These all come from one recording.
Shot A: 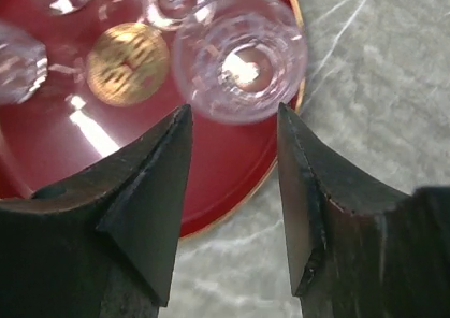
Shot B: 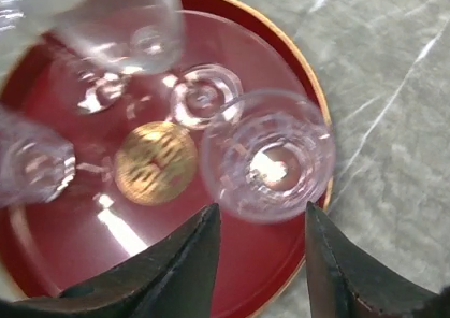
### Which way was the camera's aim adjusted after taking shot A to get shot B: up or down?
up

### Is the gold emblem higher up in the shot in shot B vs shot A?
no

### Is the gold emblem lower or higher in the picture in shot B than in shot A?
lower

